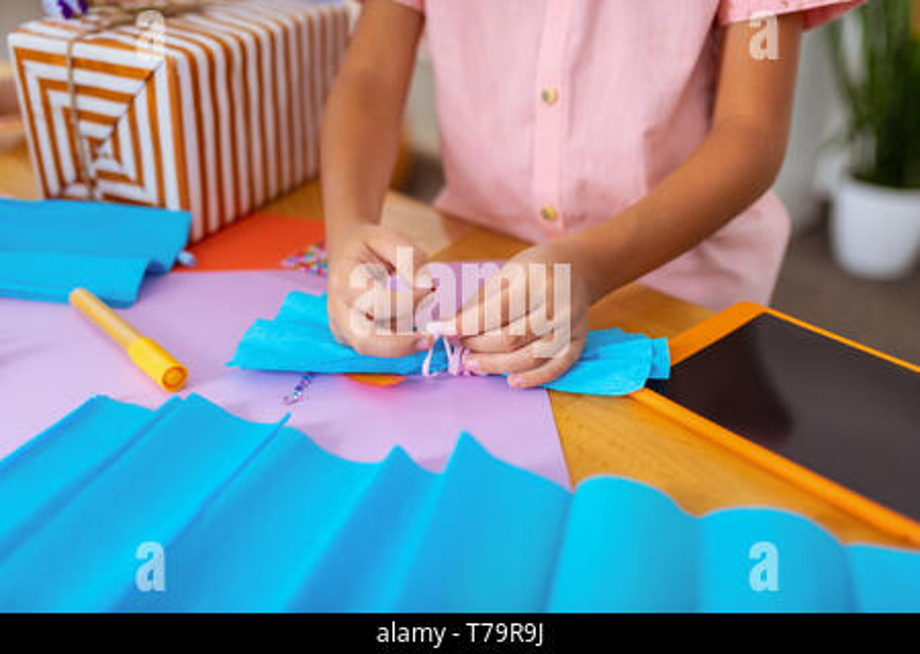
Operator: Need the pleated paper at (x=326, y=354)'s length. No need to be exact.
Robot: 268 mm.
Operator: Based on this photo, what's the distance between the pleated paper at (x=326, y=354) and the yellow marker at (x=131, y=342)? No need to be exact.
Robot: 124 mm.
